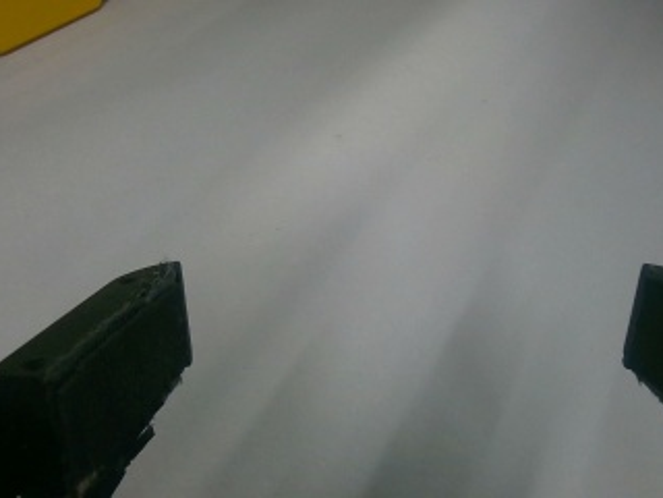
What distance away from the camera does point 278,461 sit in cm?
12.4

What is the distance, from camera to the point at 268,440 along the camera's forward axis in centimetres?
12.7

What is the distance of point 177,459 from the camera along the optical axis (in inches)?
4.86

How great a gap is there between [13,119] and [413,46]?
0.585 ft

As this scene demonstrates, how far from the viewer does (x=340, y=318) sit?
0.483 feet

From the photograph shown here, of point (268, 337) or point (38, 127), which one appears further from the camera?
point (38, 127)

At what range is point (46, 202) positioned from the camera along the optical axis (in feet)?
0.541

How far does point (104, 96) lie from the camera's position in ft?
0.636

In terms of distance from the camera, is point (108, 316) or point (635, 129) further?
point (635, 129)

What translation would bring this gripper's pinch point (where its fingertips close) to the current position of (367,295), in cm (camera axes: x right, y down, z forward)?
(-0.6, 0.8, 3.9)

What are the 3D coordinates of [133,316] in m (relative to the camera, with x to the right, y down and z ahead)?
(-0.031, 0.011, 0.074)

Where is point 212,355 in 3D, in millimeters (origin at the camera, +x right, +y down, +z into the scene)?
(-36, 32, 139)

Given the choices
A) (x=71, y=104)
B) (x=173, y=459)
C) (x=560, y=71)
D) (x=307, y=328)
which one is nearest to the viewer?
(x=173, y=459)

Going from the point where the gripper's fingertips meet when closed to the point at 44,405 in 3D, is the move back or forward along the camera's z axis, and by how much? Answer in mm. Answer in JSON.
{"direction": "back", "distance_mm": 54}

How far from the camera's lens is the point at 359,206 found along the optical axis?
0.171 m

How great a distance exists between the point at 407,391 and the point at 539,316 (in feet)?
0.180

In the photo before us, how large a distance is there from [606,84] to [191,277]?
22.1cm

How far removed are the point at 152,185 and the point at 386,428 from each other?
119 millimetres

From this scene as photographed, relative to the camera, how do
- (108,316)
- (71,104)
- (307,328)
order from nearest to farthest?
1. (108,316)
2. (307,328)
3. (71,104)

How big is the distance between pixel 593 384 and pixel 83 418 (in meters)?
0.141

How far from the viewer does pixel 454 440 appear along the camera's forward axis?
12.8cm

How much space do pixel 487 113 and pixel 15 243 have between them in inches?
7.58

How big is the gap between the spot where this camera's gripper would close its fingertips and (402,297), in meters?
0.041

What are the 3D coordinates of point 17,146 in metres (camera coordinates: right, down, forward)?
(-0.117, -0.038, 0.177)

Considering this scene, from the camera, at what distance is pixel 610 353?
14.4 centimetres

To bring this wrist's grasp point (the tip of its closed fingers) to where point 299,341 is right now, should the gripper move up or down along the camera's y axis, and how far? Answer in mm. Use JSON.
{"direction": "down", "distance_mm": 21}
